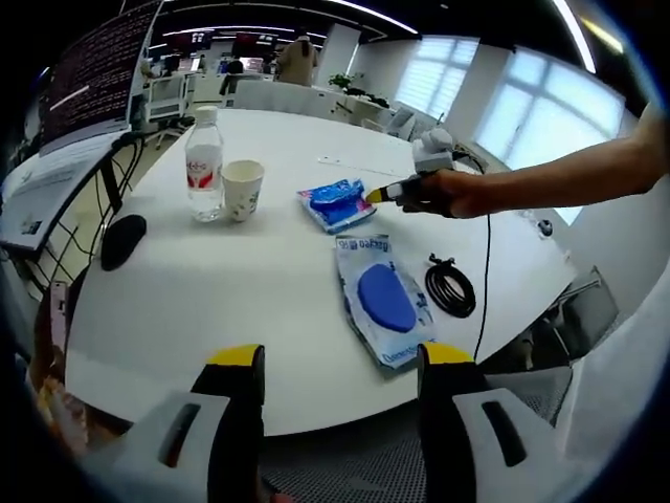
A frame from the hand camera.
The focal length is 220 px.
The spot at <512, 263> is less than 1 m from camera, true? yes
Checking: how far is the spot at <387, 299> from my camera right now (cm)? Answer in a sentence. The spot at <387, 299> has a depth from the camera of 28.9 cm.
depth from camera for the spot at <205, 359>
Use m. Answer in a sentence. The spot at <205, 359> lies at roughly 0.173 m from the camera.
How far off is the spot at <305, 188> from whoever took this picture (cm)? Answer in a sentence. The distance from the camera to the spot at <305, 188> is 44.8 cm.
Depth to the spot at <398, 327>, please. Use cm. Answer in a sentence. The distance from the camera to the spot at <398, 327> is 26.3 cm.
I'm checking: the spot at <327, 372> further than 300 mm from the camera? no
